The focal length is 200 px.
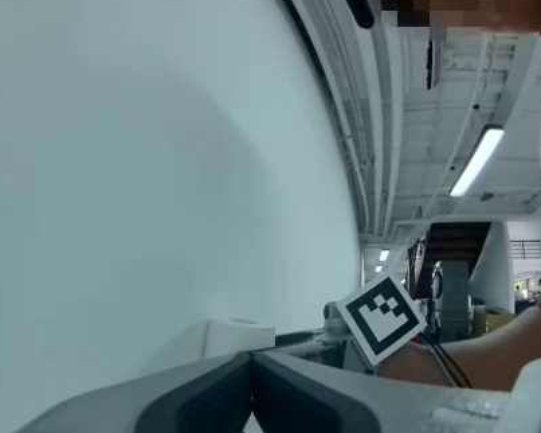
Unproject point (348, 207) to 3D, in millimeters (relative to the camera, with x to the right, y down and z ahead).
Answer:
(745, -96, 1926)

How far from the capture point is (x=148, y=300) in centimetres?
16.1

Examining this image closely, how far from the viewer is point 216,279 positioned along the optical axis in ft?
0.829

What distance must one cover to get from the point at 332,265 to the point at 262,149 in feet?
2.624

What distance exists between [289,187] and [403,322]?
0.422 m

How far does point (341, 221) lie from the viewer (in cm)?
143.9

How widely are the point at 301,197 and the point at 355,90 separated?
1.144 meters

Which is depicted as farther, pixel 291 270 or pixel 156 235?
pixel 291 270

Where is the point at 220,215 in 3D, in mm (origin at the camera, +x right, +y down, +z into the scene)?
(-69, -2, 278)

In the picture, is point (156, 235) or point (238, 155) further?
point (238, 155)

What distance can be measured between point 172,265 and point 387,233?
13.636 ft

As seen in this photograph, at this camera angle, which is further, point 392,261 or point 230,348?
point 392,261

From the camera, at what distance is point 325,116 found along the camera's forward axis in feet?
4.155

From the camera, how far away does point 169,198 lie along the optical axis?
0.205m

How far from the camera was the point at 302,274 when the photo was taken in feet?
1.892

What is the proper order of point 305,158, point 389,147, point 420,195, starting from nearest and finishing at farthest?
1. point 305,158
2. point 389,147
3. point 420,195

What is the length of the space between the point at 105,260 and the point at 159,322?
0.267ft

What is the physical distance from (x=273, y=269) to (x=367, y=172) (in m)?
2.045

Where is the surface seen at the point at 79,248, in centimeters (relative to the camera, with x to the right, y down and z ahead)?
(-14.7, 1.8, 11.7)

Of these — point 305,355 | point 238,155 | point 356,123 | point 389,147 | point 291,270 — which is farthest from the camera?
point 389,147

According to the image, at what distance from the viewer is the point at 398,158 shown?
1.697m

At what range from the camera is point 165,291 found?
18.0 centimetres

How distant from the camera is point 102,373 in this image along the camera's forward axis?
0.103 meters
